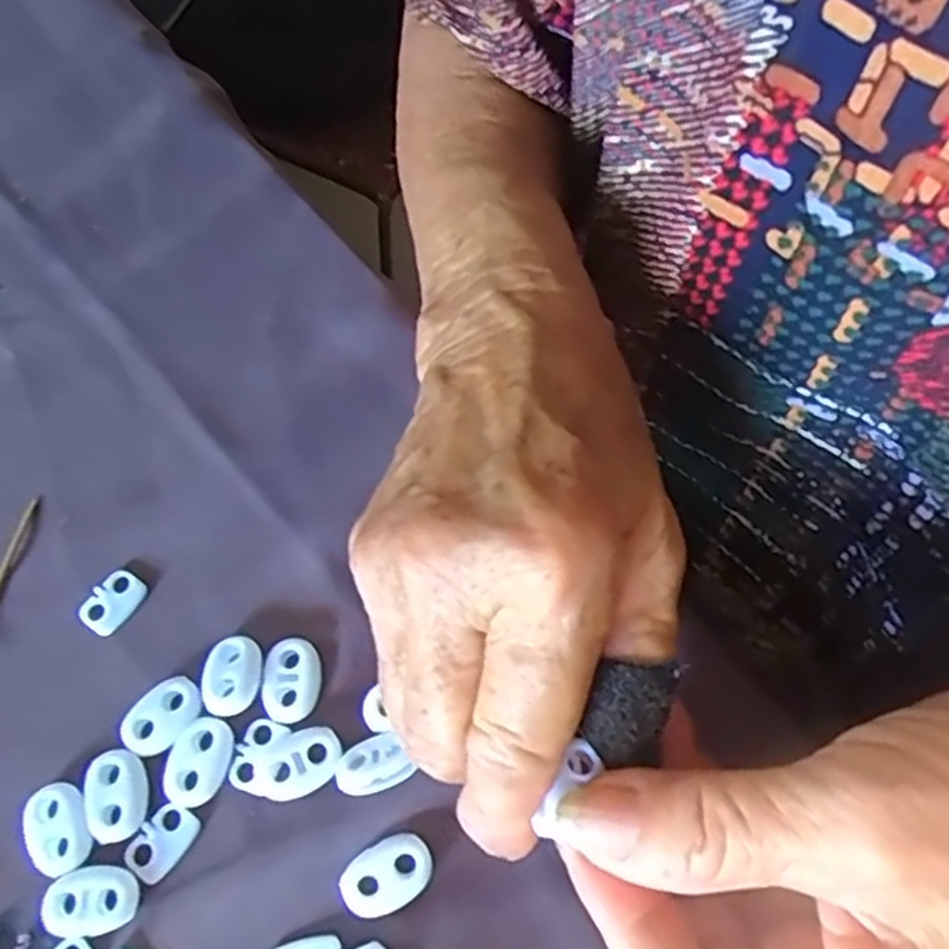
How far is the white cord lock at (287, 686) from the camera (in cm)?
21.9
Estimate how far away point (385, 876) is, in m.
0.19
